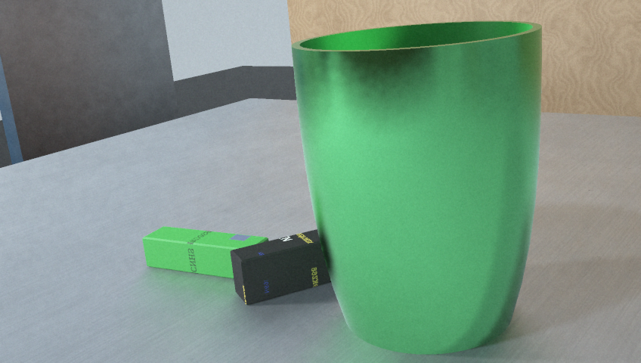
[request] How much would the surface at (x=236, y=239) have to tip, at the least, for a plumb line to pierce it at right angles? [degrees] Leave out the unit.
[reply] 0
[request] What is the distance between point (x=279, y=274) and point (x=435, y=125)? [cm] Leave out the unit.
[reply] 12.8
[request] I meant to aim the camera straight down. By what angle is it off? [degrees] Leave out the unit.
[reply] 73
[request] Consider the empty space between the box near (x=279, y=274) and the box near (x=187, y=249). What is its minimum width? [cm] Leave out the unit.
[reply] 0.7
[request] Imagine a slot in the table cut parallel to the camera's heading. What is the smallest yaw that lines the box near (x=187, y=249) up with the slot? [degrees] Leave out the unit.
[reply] 62
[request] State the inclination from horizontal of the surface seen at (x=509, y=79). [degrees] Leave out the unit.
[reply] 90
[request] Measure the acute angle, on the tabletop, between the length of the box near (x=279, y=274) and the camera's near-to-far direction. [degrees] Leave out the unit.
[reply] 67
